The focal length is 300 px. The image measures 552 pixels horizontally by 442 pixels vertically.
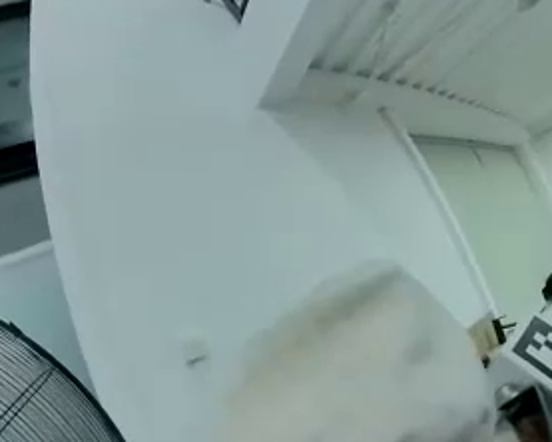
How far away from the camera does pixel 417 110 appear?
8.365ft

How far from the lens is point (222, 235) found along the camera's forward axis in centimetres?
122.6

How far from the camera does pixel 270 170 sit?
1513mm

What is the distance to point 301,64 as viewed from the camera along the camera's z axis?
1.594 meters

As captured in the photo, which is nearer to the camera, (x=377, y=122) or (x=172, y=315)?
(x=172, y=315)

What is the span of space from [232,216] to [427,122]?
7.555 ft

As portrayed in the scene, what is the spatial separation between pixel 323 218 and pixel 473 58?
231.2 centimetres

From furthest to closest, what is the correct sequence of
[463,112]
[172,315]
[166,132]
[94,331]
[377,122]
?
1. [463,112]
2. [377,122]
3. [166,132]
4. [172,315]
5. [94,331]

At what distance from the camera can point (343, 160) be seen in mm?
1801

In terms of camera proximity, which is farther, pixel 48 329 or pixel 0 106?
pixel 0 106

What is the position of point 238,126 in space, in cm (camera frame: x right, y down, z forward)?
(-18.8, -49.4, 157.2)

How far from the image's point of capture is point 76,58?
140.0 cm

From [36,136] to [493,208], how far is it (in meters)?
3.716

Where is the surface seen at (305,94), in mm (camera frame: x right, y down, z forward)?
(188, -790, 1888)

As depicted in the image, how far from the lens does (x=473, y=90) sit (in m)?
2.976

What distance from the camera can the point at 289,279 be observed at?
1.257m

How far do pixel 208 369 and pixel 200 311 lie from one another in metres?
0.215
